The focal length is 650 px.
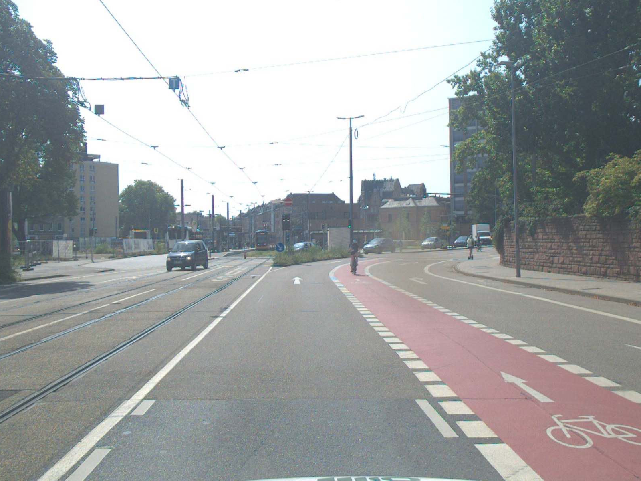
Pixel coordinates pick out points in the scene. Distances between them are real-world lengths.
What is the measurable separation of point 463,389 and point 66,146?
87.2 ft

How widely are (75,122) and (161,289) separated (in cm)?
1164

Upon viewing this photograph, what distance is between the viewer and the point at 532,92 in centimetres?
3004

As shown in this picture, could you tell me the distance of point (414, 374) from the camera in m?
7.46

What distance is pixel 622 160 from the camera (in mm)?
23850

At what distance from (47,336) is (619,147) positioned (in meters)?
23.2

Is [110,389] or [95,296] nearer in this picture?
[110,389]

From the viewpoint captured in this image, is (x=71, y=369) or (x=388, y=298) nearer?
(x=71, y=369)

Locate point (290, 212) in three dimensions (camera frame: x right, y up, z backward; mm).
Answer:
(-2119, 1901, -45793)

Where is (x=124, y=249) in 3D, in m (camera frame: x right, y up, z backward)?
(-22.85, -0.95, -75.91)

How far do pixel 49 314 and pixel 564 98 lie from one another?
24801 millimetres

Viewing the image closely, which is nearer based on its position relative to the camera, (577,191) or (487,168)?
(577,191)

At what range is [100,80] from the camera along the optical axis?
63.4 ft

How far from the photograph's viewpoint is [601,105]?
30.6 meters

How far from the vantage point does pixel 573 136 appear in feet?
96.2

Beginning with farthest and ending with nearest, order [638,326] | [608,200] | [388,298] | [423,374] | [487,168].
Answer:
[487,168], [608,200], [388,298], [638,326], [423,374]

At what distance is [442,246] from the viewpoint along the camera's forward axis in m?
78.0

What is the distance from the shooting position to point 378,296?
18.6m

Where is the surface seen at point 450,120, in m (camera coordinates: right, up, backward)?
(10.26, 9.06, -50.75)

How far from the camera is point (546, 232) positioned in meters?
29.5

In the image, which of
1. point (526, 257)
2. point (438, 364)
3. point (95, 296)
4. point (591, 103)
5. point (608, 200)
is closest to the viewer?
point (438, 364)

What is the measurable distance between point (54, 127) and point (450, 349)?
79.1 feet

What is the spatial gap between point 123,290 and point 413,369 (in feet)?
54.1
